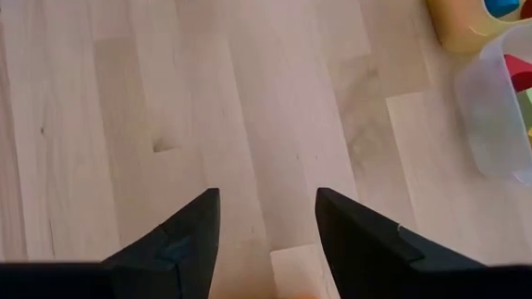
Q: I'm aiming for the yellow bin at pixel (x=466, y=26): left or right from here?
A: right
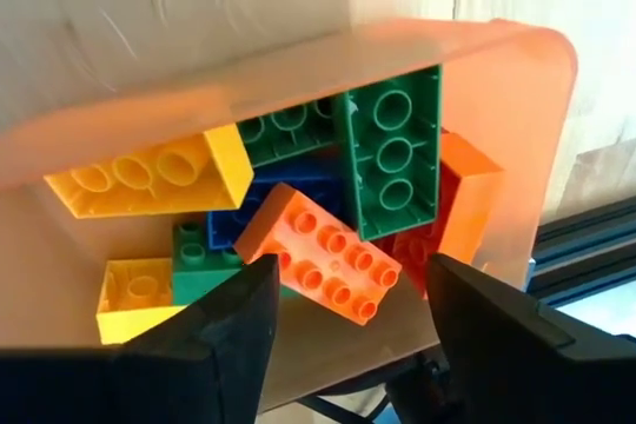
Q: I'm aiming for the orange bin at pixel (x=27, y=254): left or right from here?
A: left
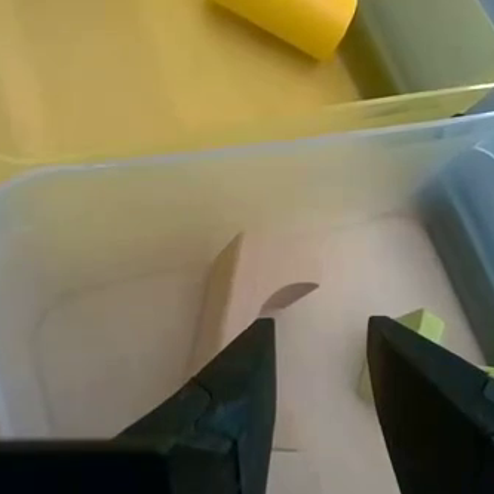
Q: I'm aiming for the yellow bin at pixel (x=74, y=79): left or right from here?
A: left
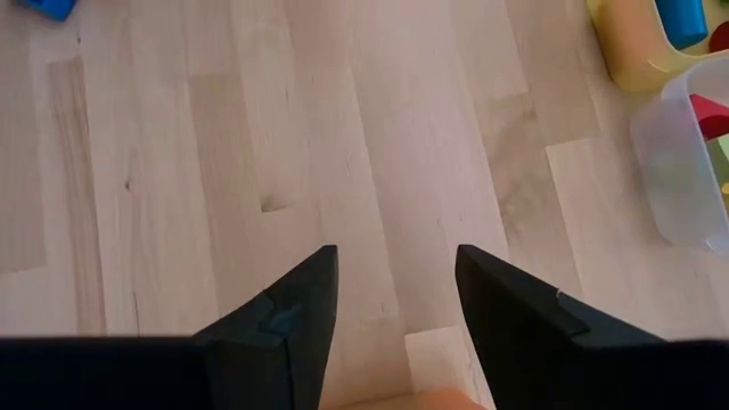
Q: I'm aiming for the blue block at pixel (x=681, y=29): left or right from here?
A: right
